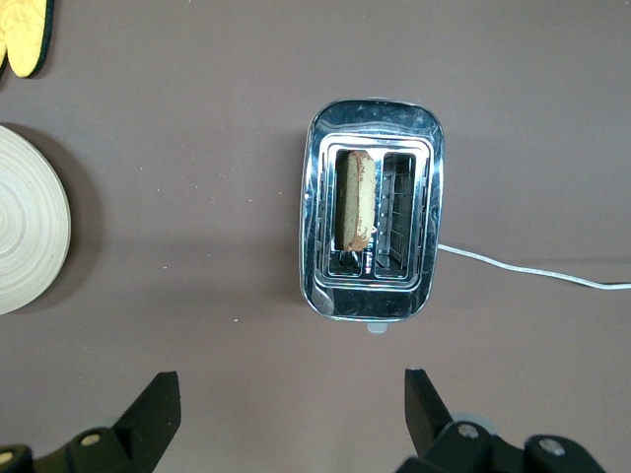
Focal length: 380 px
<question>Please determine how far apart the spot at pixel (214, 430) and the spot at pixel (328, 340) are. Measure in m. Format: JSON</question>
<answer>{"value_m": 0.251}</answer>
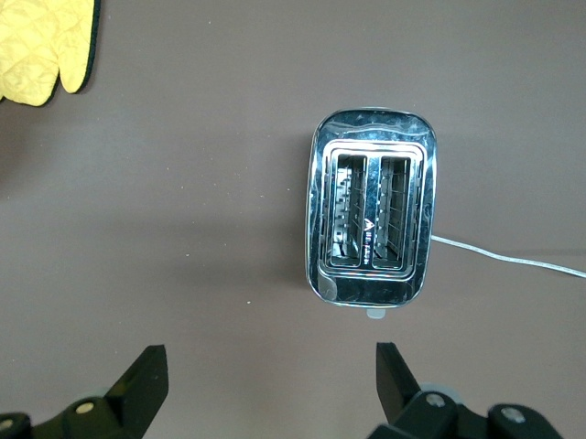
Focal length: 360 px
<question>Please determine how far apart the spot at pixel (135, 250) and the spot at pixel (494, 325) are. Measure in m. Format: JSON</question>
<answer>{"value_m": 0.658}</answer>
